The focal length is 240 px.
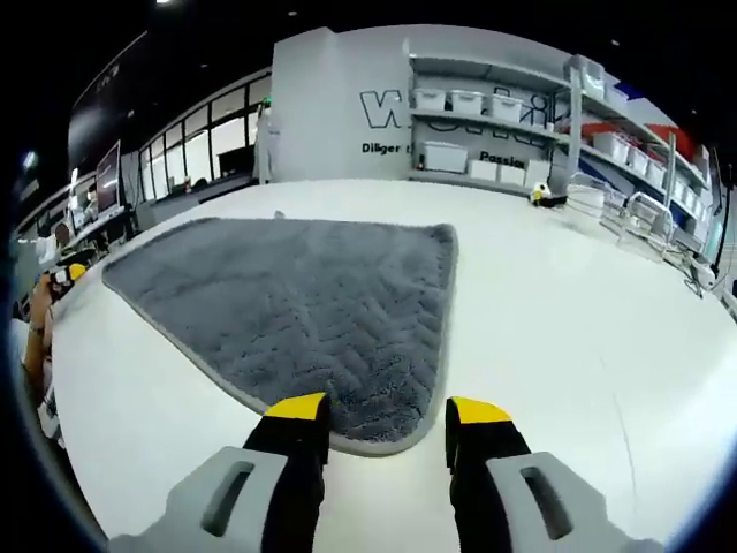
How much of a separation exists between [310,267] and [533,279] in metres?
0.269

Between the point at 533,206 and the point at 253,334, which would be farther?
the point at 533,206

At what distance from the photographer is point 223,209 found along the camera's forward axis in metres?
0.652

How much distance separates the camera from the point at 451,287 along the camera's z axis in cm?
23.1

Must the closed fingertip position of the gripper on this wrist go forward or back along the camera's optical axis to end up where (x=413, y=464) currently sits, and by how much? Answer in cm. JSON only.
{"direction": "back", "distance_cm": 2.8}

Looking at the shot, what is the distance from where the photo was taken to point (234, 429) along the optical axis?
10.8cm

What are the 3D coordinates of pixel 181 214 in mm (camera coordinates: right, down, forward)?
(-822, -300, 717)

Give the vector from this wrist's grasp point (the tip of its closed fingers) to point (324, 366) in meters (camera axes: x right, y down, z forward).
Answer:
(-0.048, -0.004, 0.022)

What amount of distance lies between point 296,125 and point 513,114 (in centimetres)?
234.3

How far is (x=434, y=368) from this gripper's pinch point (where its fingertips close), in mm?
33

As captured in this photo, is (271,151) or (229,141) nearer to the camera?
(271,151)

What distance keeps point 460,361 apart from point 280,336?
0.133 metres

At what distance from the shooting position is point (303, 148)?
246.3 cm

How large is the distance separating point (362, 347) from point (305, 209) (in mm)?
469

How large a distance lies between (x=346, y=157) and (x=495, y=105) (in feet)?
5.659

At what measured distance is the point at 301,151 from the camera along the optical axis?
8.159 ft

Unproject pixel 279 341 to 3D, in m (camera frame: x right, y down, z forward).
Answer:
(-0.075, 0.040, 0.165)

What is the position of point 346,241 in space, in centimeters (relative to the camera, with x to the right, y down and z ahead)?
(-4.8, -6.3, 32.7)

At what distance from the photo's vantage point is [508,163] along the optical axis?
212.3 cm

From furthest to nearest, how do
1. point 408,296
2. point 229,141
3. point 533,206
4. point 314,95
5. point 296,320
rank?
point 229,141
point 314,95
point 533,206
point 408,296
point 296,320

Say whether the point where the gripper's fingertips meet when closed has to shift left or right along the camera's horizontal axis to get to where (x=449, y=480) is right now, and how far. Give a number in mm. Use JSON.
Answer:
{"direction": "right", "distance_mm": 23}

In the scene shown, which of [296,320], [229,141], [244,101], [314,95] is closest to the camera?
[296,320]

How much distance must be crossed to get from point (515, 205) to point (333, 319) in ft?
2.427

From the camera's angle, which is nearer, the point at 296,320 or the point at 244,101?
the point at 296,320

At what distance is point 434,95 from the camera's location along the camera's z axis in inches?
63.55

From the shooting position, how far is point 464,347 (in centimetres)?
17.3

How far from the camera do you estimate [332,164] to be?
100.68 inches
